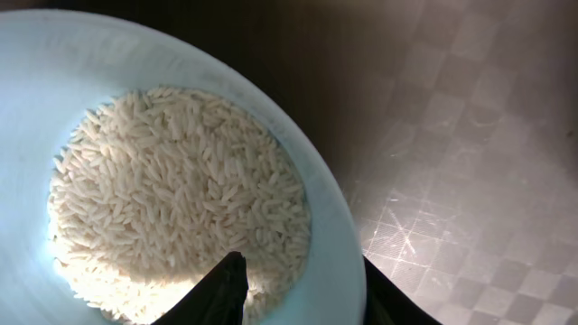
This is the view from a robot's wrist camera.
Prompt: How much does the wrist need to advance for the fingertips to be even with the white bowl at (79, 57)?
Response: 0.015 meters

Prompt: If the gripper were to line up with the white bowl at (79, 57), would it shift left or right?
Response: left

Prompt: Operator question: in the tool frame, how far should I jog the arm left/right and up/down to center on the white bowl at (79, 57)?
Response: left: 0.059 meters, up: 0.063 meters

